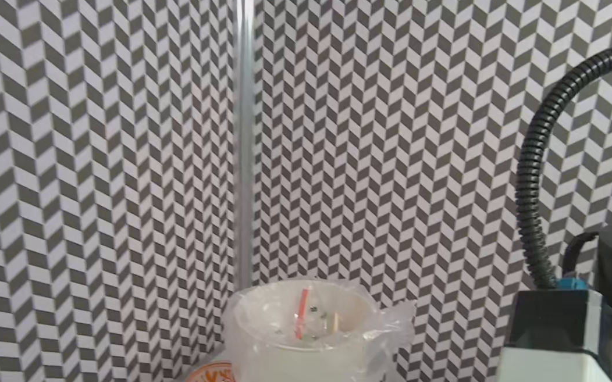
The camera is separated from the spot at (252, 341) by 439 millimeters.
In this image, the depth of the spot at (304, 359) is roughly 421 millimeters.
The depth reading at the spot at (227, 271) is 844 millimeters.
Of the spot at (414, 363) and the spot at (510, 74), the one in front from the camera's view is the spot at (510, 74).
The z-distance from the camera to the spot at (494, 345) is 667 millimeters.
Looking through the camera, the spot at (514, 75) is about 606 millimeters away.
